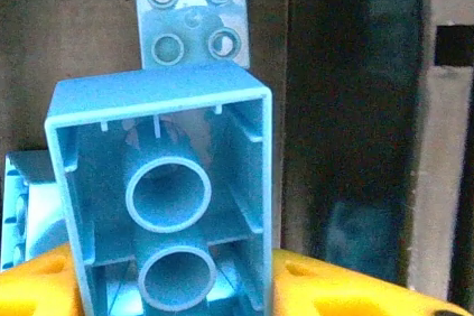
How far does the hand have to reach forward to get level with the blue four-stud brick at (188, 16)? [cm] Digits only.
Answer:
5.3
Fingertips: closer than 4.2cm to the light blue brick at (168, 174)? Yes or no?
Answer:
Yes.
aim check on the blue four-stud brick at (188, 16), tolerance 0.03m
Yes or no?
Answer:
No.
